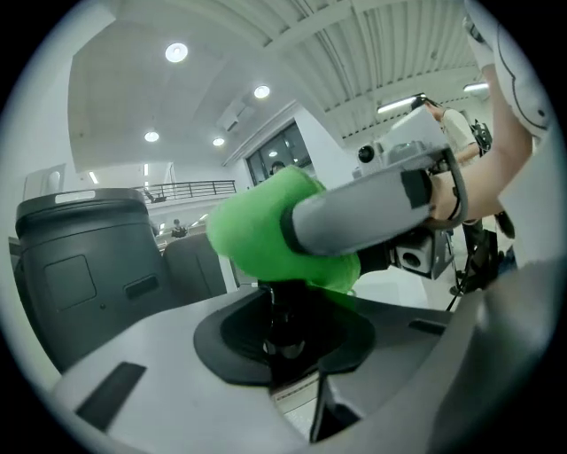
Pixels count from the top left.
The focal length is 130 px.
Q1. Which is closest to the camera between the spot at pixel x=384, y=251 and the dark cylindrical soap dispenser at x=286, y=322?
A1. The dark cylindrical soap dispenser at x=286, y=322

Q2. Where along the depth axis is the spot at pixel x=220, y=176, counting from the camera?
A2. 579.1 centimetres

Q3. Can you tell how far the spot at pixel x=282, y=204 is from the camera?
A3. 7.6 centimetres

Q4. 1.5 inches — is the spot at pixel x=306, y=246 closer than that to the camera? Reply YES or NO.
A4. NO

